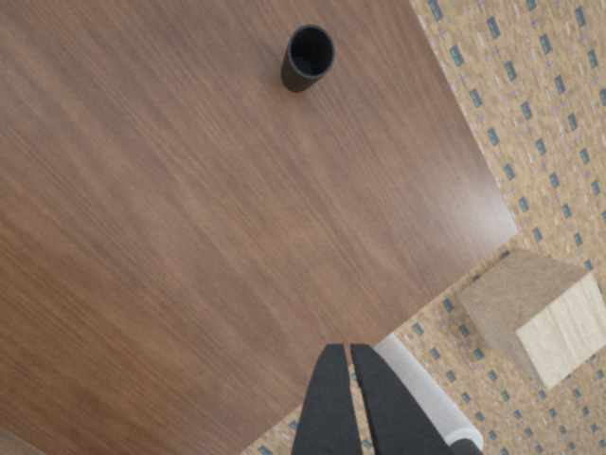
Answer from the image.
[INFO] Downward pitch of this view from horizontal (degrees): 73°
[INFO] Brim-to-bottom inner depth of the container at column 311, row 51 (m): 0.065 m
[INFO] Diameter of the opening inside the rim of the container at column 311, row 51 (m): 0.037 m
